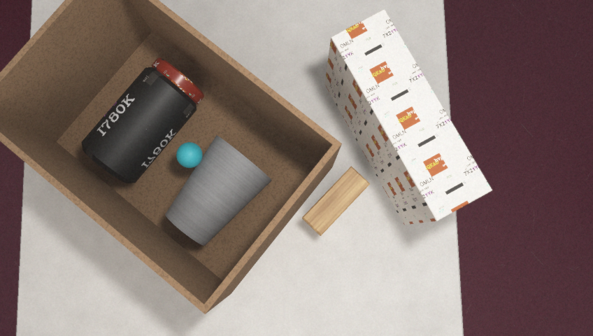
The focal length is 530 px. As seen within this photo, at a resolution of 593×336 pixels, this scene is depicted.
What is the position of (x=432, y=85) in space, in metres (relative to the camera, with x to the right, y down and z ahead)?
(0.174, -0.106, 0.673)

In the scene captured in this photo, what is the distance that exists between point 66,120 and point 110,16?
0.152 meters

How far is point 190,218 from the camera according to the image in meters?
0.579

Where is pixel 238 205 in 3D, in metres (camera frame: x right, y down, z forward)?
(-0.065, 0.042, 0.595)

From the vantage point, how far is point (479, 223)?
1545mm

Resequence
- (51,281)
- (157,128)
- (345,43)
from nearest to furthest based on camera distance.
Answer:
(345,43), (157,128), (51,281)

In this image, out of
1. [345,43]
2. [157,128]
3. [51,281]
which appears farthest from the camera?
[51,281]

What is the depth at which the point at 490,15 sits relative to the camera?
64.05 inches

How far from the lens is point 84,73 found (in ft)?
2.031

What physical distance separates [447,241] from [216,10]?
0.418m

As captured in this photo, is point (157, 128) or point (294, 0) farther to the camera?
point (294, 0)

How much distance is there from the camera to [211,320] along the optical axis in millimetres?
639

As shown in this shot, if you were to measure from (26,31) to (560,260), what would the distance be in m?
1.761

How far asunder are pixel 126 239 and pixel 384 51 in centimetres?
30.3

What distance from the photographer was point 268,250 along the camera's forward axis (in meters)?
0.649

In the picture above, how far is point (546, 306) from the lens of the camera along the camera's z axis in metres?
1.512

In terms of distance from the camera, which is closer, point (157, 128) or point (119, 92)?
point (157, 128)

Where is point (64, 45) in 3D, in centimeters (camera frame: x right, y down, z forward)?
(-24.3, -12.8, 55.2)

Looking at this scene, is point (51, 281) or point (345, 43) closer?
point (345, 43)

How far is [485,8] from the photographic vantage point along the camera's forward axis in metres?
1.630

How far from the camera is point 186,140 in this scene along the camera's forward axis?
665 mm

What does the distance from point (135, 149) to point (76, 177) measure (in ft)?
0.227

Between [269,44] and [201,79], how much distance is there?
0.100 m
